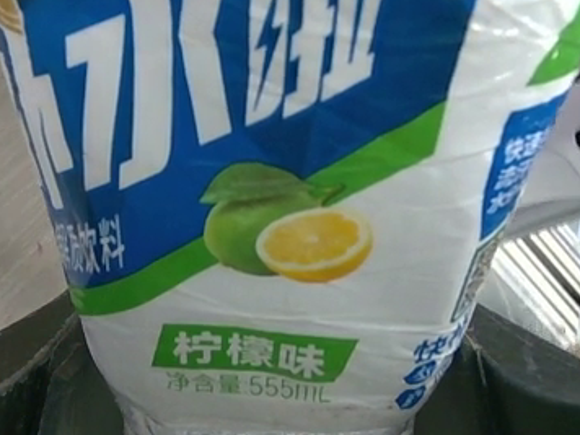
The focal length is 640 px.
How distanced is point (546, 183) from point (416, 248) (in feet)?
1.099

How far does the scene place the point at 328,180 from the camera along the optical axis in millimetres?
63

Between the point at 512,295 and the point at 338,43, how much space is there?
2.809 feet

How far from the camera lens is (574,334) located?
0.918 meters

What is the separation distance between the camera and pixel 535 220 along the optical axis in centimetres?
41.1

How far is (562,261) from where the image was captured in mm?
961

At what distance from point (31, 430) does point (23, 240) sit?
0.442 meters

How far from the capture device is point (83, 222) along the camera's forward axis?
2.67 inches

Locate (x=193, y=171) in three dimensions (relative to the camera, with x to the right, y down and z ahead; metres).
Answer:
(-0.010, -0.005, 0.063)

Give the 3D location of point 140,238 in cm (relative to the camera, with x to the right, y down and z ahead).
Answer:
(-1.6, 0.2, 6.8)

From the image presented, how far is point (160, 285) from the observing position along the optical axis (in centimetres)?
7.3

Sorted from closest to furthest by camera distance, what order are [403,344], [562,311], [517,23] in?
1. [517,23]
2. [403,344]
3. [562,311]

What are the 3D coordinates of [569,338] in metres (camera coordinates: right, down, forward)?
(0.392, 0.169, 0.907)

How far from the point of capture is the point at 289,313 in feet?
0.245

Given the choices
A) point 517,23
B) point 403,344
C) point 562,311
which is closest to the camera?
point 517,23

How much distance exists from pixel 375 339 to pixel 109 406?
50 mm

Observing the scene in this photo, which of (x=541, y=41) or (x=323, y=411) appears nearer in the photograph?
(x=541, y=41)

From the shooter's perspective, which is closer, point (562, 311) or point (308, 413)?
point (308, 413)

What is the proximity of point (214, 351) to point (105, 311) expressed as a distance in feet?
0.046

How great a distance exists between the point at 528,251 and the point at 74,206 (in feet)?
3.024

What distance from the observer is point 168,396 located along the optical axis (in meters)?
0.089

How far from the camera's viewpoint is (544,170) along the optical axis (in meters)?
0.369

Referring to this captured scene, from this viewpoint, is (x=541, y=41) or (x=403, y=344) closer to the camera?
(x=541, y=41)
